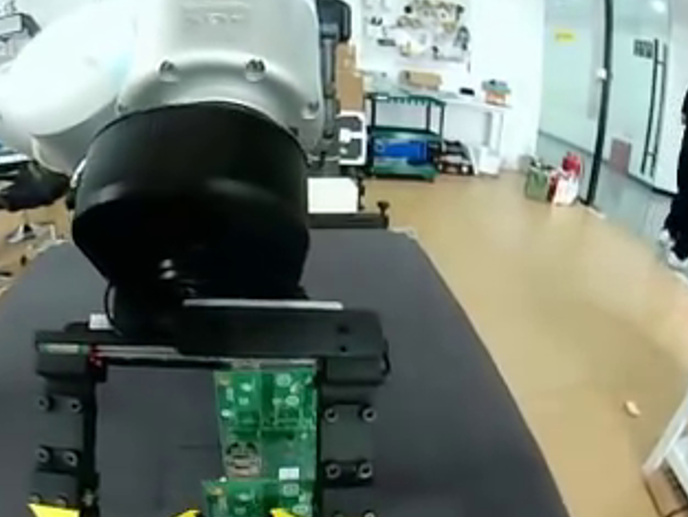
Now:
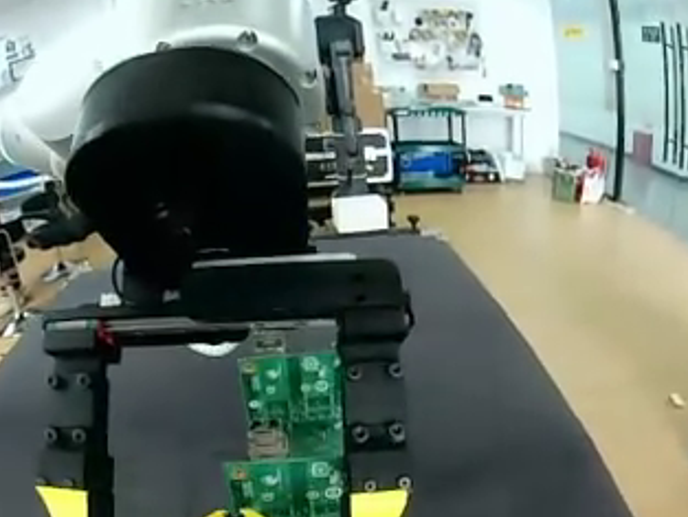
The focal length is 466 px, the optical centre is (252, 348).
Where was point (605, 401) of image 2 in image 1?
[560, 402]
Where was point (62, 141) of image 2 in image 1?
[49, 138]
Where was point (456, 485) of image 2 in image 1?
[409, 491]
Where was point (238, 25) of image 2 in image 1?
[247, 52]
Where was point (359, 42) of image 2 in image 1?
[346, 26]
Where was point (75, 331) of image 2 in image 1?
[67, 355]
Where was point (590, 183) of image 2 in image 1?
[563, 185]
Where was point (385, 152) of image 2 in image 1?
[360, 136]
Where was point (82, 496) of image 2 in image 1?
[74, 515]
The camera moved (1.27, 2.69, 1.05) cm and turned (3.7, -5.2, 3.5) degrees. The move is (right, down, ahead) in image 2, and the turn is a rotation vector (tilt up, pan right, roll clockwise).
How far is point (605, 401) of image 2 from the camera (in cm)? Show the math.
Match in image 1: (560, 402)
Lens distortion: too large to triangulate
Depth by eye ≈ 131.2 cm
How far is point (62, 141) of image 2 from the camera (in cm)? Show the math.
Match in image 1: (49, 138)
Lens distortion: too large to triangulate
Depth by eye ≈ 26.5 cm
